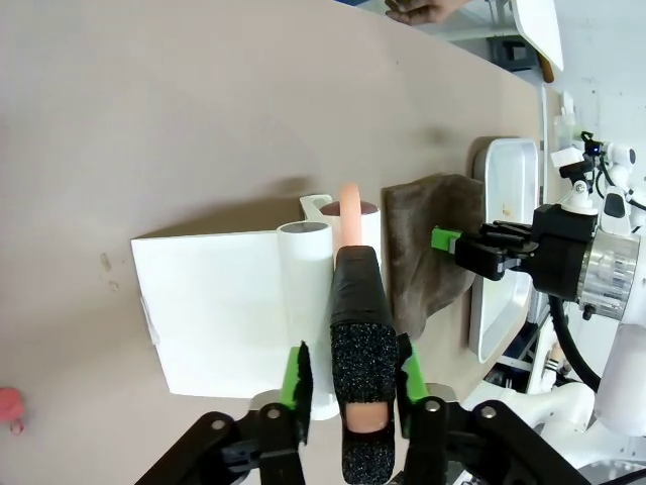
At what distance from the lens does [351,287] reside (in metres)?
0.134

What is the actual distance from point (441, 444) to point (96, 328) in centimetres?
18.4

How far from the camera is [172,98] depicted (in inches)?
7.37

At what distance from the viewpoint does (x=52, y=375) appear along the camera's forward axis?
15.7 cm

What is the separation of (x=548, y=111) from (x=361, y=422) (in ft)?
6.167

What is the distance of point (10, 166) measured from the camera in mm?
131

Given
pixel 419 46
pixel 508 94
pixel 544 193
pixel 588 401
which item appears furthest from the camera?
pixel 544 193

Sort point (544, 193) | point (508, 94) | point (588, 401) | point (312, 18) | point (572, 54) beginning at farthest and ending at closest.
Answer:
point (572, 54) → point (544, 193) → point (588, 401) → point (508, 94) → point (312, 18)

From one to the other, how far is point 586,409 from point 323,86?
94.3cm

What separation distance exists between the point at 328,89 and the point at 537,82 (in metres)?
3.412

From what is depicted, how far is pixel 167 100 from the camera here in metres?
0.186

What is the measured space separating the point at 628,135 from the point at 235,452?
3646mm

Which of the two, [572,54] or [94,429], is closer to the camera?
[94,429]

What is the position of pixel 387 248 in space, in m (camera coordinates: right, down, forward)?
(0.062, 0.000, 0.352)

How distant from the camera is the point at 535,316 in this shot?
5.674 feet

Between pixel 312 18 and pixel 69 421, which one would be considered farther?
pixel 312 18

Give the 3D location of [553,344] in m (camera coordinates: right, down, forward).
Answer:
(1.541, 0.643, 2.055)

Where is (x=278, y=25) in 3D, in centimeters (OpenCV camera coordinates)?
(-3.2, -15.7, 22.6)

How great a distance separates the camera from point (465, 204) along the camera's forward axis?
0.415m

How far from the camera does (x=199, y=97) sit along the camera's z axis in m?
0.199

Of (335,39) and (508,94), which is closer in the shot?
(335,39)

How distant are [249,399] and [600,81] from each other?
365.7cm

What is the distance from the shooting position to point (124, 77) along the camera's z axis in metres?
0.165
